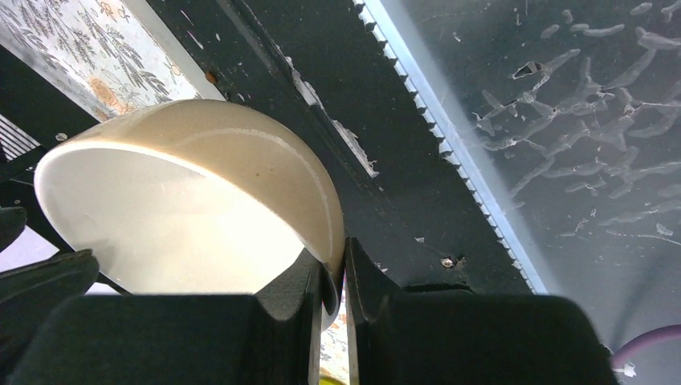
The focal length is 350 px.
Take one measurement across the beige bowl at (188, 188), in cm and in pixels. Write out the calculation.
True size: about 10.4 cm
Edges: (34, 178), (341, 218)
Apparent size = sqrt((341 - 34)^2 + (218 - 178)^2) = 310 px
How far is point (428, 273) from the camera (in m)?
0.296
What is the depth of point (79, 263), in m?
0.136
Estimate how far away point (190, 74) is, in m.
0.264
